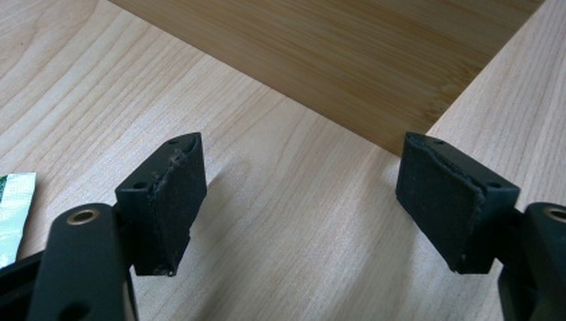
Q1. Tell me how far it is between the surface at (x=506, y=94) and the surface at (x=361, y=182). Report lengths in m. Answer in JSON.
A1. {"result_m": 0.080}

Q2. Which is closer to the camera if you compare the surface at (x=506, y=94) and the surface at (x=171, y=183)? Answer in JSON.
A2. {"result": "surface at (x=171, y=183)"}

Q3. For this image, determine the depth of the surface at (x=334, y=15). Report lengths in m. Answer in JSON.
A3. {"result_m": 0.078}

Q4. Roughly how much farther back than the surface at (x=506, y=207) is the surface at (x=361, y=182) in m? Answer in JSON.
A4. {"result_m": 0.046}

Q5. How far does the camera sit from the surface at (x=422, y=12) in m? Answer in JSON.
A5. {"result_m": 0.065}

